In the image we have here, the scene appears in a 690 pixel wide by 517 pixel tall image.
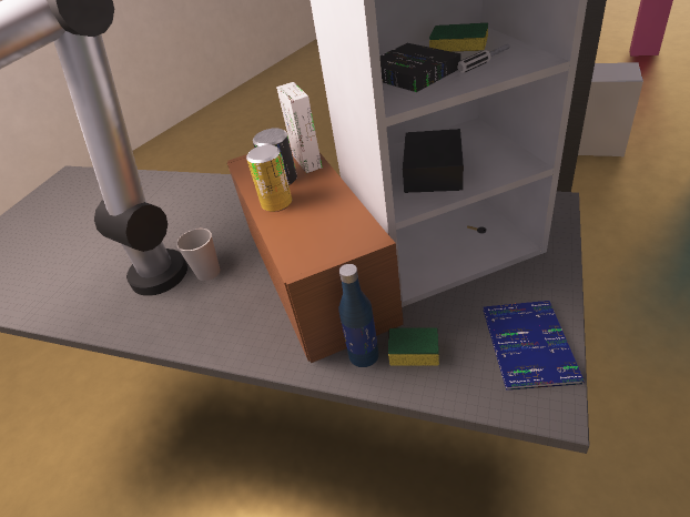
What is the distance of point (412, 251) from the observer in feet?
3.854

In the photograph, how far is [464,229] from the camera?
3.966 feet

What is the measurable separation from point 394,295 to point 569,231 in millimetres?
499

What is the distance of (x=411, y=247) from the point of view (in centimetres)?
118.4

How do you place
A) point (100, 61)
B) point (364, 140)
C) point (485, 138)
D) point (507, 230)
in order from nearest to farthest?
point (364, 140), point (100, 61), point (485, 138), point (507, 230)

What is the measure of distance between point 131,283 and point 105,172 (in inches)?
11.51

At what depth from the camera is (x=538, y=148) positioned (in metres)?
1.005

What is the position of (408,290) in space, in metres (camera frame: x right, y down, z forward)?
(0.139, 0.069, 1.081)

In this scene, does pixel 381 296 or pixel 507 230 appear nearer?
pixel 381 296

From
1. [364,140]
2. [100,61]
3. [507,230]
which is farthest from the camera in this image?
[507,230]

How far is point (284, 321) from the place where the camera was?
1.085 meters

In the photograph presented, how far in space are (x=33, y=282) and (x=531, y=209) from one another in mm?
1276

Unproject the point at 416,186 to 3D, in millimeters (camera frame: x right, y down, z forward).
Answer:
(141, -141, 976)

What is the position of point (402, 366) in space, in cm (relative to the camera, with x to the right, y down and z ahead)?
(11.0, 20.7, 95.2)

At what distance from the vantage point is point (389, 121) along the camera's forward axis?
31.10 inches

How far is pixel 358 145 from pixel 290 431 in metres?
1.035

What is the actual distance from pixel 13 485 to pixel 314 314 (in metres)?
1.358

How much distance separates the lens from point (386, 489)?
141.0 centimetres

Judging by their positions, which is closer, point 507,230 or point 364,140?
point 364,140

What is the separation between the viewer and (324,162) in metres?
1.139

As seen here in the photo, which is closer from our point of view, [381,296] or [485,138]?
[381,296]

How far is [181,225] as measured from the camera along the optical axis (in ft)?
4.668

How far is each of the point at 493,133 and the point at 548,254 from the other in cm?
30.0
